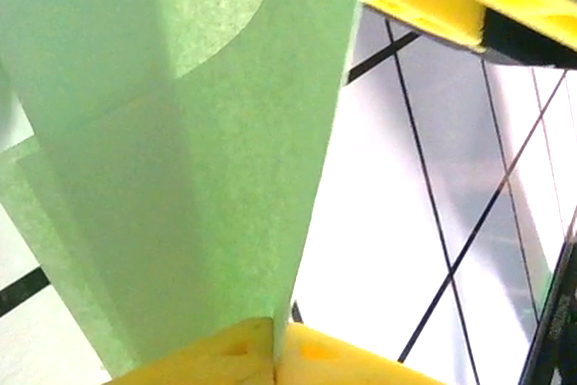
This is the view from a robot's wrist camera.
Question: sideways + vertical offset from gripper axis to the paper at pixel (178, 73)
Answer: Left 0.6 inches, then up 1.6 inches.

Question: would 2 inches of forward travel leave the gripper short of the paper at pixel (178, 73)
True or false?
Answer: False.

